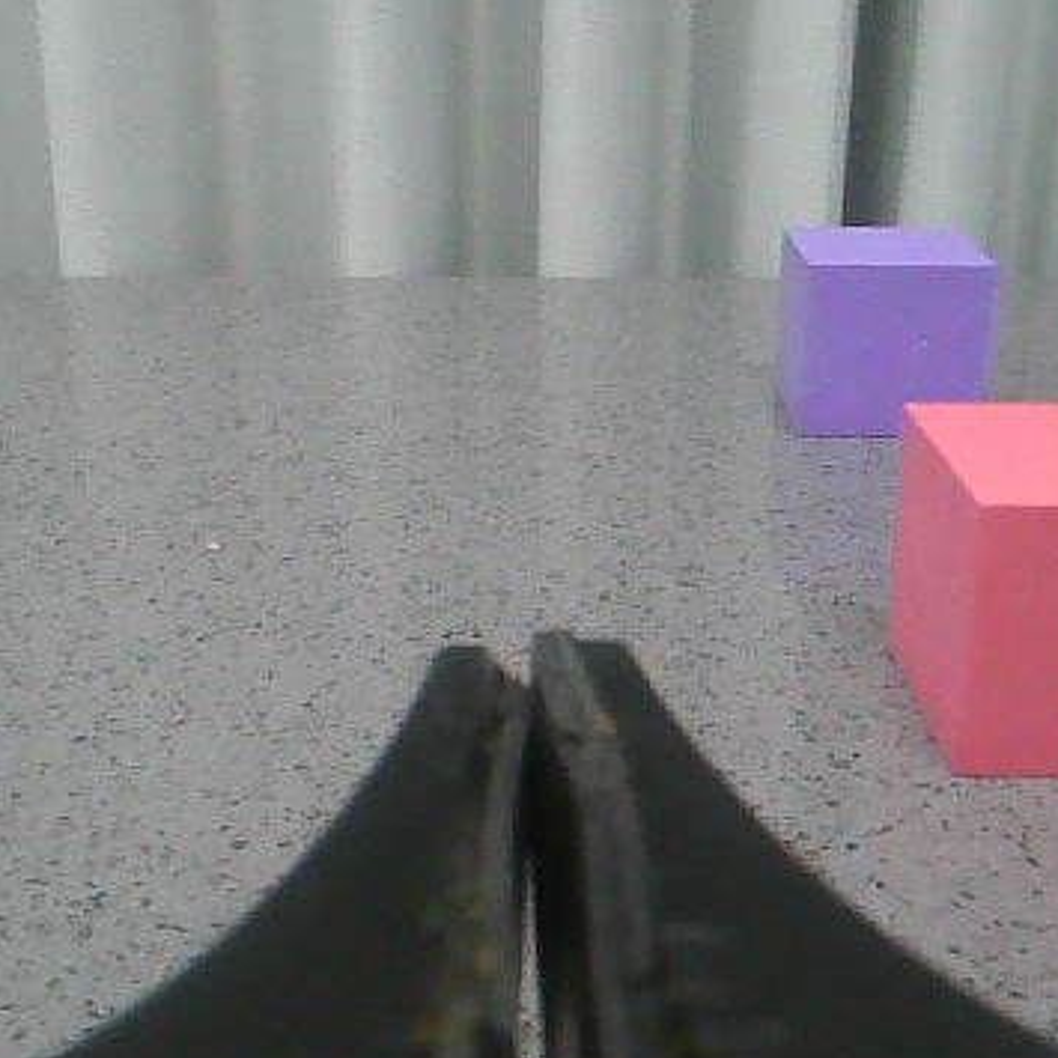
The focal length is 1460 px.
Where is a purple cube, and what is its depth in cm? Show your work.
Position in the image: (883, 302)
Edges: (888, 227), (888, 433)
Apparent size = 433 - 227 = 206 px
Real size ≈ 7.3 cm
Distance from the camera = focal length * real size / apparent size = 1460 * 7.3 / 206 = 51.7 cm
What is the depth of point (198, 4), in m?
0.70
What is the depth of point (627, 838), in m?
0.08
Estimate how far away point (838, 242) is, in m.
0.50
